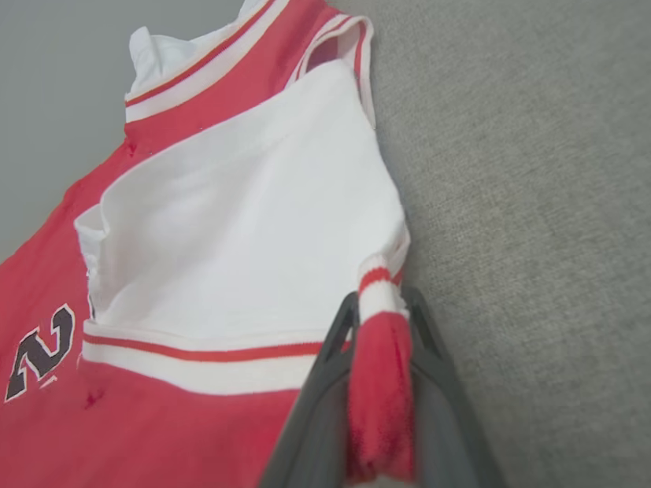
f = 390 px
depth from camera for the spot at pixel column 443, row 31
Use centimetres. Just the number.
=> 14
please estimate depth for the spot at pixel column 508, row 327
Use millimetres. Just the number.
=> 88
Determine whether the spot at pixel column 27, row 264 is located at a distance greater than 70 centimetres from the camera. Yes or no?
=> no
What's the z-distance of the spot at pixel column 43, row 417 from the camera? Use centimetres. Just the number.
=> 19
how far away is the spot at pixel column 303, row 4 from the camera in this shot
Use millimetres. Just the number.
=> 189
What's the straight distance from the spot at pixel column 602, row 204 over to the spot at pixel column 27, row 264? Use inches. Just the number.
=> 14
